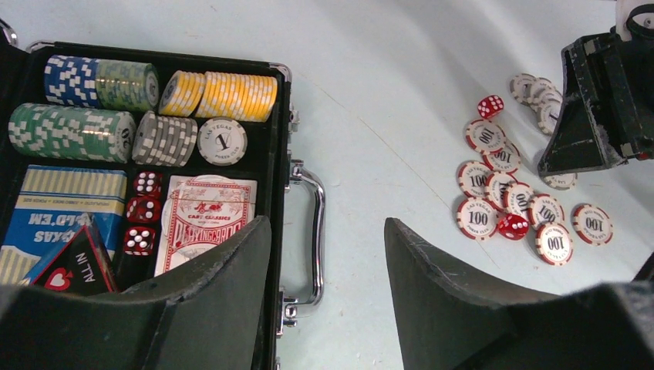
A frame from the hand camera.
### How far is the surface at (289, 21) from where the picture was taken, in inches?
roughly 13.5 in

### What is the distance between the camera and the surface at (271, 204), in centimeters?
roughly 24.0 cm

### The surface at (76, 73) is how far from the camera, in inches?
roughly 9.6 in

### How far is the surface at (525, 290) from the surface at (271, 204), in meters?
roughly 0.189 m

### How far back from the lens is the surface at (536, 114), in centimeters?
roughly 34.6 cm

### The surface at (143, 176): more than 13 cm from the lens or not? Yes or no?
yes

